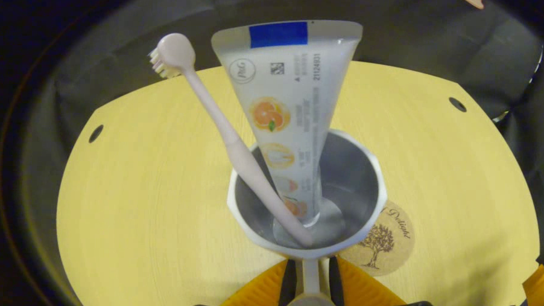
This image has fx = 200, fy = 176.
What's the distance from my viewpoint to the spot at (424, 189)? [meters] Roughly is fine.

That's 0.19m.

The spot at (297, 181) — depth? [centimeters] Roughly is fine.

10cm.

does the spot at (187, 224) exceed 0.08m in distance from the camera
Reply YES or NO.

YES

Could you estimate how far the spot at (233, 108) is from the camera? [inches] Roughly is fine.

The camera is 12in from the spot at (233, 108).

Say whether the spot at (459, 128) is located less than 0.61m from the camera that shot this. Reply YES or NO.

YES

